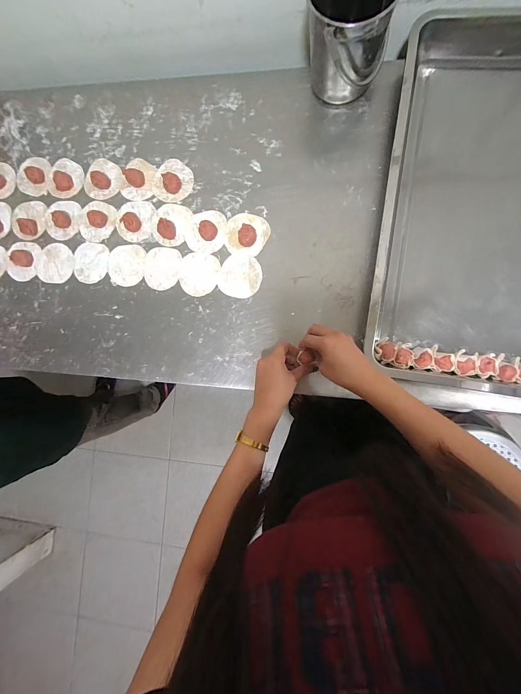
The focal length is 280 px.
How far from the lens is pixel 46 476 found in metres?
1.42

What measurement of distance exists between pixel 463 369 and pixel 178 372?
47.5 cm

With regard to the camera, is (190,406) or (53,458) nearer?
(53,458)

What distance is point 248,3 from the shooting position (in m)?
0.47

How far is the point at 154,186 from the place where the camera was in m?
0.55

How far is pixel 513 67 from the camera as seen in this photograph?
0.49m

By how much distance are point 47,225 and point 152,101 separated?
327 millimetres

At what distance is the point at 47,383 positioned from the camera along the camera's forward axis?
3.809 ft

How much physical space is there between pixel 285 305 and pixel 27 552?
5.258 feet

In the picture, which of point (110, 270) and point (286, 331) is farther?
point (110, 270)

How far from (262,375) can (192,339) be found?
16.7 centimetres

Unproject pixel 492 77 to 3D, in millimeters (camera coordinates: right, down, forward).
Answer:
(406, -472, 490)

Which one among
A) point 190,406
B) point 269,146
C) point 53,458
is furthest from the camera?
point 190,406

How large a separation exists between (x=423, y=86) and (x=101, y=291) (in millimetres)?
695

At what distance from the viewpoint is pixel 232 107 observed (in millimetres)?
538

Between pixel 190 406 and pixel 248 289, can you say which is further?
pixel 190 406

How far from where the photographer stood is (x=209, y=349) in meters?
0.52

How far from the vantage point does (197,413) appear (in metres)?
1.33

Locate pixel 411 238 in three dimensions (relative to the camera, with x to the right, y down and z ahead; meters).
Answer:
(0.257, -0.186, 0.479)

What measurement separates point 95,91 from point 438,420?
0.86m

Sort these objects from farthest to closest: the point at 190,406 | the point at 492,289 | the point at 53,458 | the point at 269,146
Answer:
the point at 190,406, the point at 53,458, the point at 269,146, the point at 492,289

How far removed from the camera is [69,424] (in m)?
0.89

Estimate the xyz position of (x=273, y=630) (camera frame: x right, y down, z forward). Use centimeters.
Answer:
(0.7, 16.4, 16.2)
